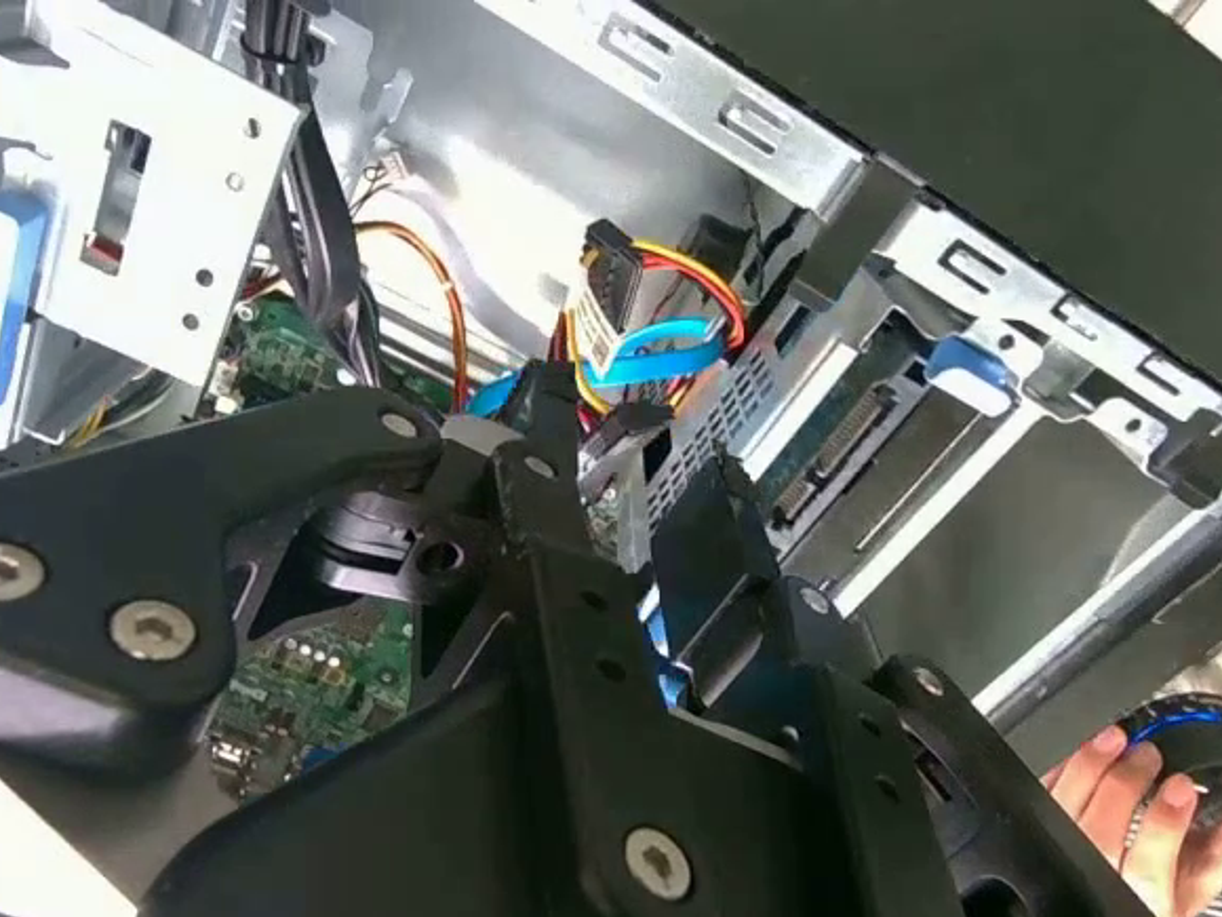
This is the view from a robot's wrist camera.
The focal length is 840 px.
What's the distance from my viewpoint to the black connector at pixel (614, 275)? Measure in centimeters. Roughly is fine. 19
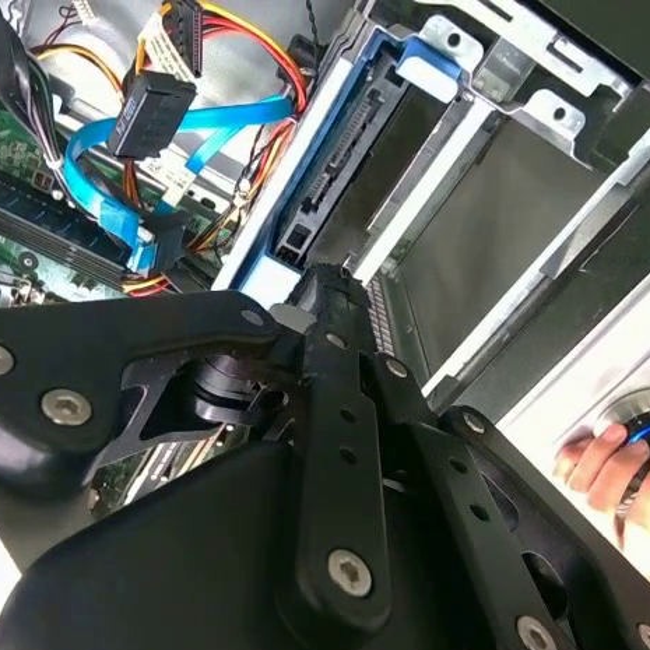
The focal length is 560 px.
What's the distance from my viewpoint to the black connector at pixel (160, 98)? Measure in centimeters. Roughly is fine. 13
